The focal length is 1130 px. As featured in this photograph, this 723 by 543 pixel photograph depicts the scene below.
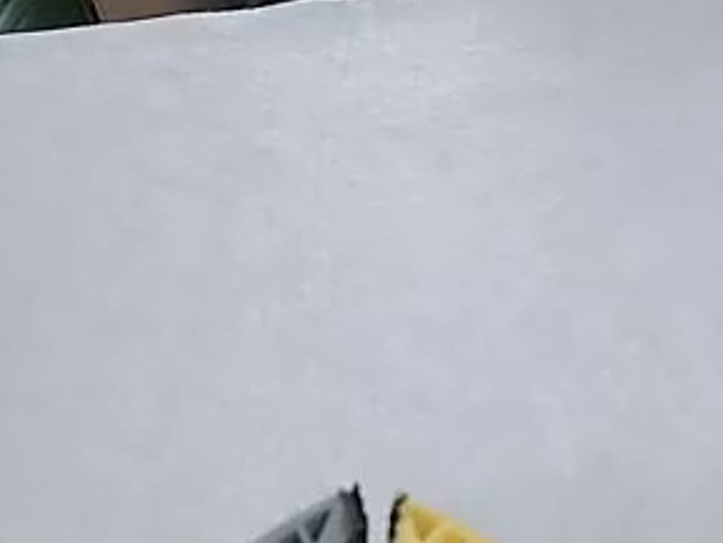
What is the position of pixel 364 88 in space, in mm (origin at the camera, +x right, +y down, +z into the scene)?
(1, -65, 409)

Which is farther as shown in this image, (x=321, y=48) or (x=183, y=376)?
(x=321, y=48)

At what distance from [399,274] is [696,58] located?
5.01 inches

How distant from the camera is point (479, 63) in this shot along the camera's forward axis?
402 millimetres

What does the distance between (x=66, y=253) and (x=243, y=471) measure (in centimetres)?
12.6

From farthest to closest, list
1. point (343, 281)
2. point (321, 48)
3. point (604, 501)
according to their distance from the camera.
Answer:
point (321, 48), point (343, 281), point (604, 501)

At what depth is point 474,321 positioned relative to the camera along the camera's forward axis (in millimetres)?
310

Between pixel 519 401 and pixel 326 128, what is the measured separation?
0.15 metres

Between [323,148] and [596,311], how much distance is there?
12.8 cm

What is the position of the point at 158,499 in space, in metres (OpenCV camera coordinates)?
(-0.052, 0.059, 0.292)

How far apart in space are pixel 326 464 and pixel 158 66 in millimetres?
226

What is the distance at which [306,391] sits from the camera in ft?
1.01

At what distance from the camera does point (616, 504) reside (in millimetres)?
254

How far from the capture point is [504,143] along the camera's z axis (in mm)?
365

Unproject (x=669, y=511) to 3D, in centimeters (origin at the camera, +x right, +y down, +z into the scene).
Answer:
(7.0, 5.4, 24.9)

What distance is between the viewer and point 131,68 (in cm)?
46.2

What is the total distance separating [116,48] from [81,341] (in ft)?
0.57

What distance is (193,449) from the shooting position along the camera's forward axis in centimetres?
30.1

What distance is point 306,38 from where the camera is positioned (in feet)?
1.46

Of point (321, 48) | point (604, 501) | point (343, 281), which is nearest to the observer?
point (604, 501)

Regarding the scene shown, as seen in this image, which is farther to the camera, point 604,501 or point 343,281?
point 343,281

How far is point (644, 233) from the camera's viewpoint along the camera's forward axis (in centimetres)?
31.7
